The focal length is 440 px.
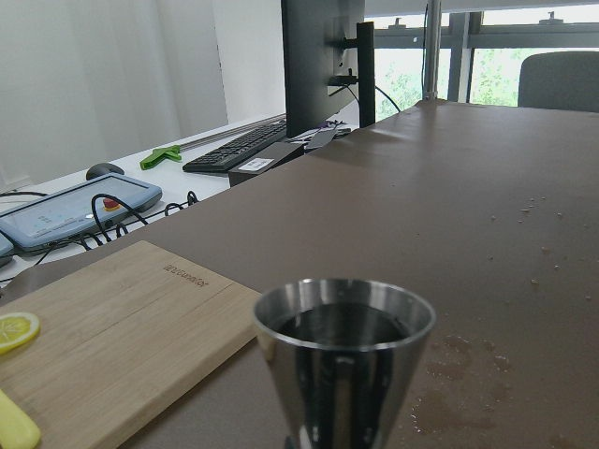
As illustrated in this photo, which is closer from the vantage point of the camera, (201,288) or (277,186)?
(201,288)

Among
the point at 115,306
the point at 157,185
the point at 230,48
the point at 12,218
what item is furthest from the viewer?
the point at 230,48

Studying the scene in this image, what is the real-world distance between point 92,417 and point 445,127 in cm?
93.5

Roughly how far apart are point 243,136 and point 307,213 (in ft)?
2.654

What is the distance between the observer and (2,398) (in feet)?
1.070

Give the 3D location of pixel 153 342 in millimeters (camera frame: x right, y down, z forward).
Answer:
(-128, 102, 383)

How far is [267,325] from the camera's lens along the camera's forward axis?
116mm

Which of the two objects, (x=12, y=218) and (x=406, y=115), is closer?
(x=12, y=218)

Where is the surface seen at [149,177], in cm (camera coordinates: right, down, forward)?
(-39.5, -13.0, 114.0)

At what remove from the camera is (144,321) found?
16.24 inches

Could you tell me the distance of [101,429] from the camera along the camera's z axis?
0.305 m

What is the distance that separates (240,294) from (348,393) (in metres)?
0.349

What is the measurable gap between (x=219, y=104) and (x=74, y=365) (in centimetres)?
215.0

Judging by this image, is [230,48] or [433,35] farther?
[230,48]

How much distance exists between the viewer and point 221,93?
7.598 ft

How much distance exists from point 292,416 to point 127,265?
0.447 metres

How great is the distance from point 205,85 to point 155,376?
2.229m

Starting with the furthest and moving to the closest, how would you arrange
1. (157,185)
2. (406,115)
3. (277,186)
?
(406,115) > (157,185) > (277,186)

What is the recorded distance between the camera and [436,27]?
1160 millimetres

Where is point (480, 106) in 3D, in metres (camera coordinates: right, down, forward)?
(0.496, -0.332, 1.196)

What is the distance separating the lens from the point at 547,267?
0.477 m

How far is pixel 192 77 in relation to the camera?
7.800 ft

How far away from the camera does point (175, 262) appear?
50.6cm
